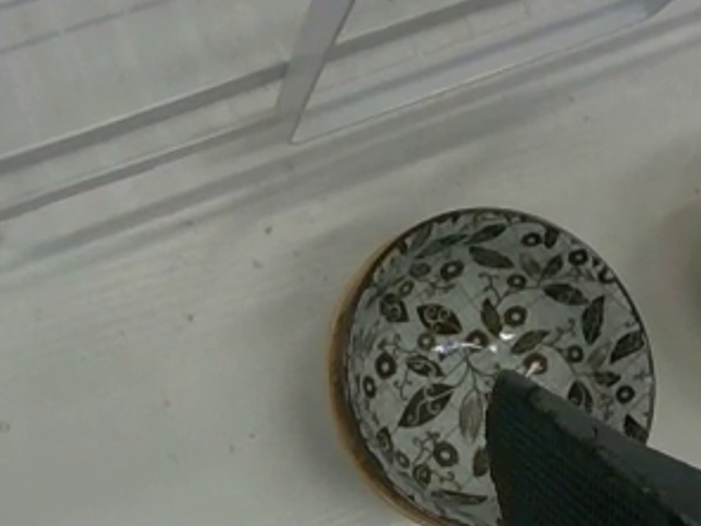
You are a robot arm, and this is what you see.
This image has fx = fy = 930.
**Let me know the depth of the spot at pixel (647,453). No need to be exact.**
11 cm

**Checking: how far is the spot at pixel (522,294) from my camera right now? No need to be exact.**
38 cm

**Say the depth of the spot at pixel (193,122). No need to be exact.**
40 cm

